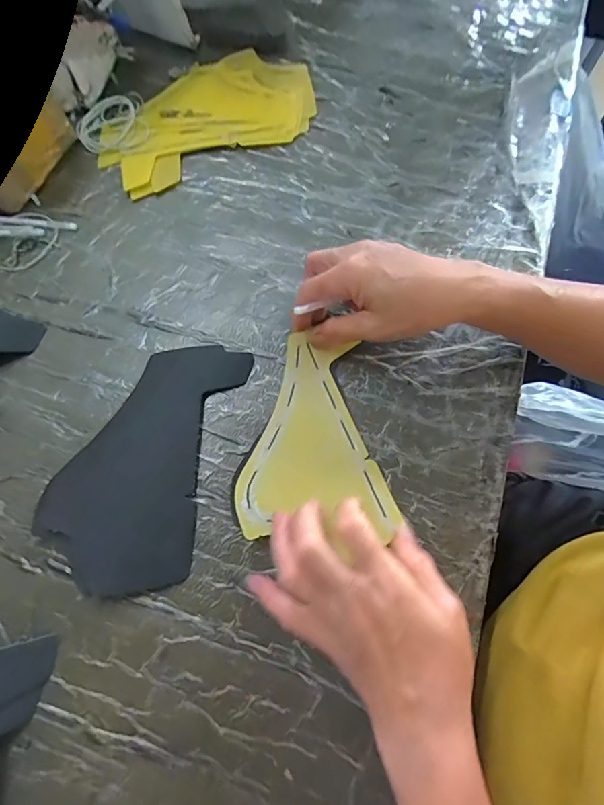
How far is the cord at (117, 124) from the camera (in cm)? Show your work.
Edges: (78, 140), (144, 126)
Real span ≈ 6.8 cm
Span in pixels = √((144 - 78)² + (140 - 126)²) = 67 px
Focal length ≈ 430 px
Depth = focal length · real span / span in pixels = 430 · 6.8 / 67 = 43.6 cm
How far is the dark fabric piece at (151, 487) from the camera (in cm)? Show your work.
Edges: (180, 348), (102, 599)
Real span ≈ 20.1 cm
Span in pixels = √((180 - 102)² + (599 - 348)²) = 263 px
Depth = focal length · real span / span in pixels = 430 · 20.1 / 263 = 32.9 cm
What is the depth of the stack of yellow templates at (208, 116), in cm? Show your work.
Edges: (98, 161), (311, 80)
Real span ≈ 23.1 cm
Span in pixels = √((311 - 98)² + (161 - 80)²) = 228 px
Depth = focal length · real span / span in pixels = 430 · 23.1 / 228 = 43.6 cm
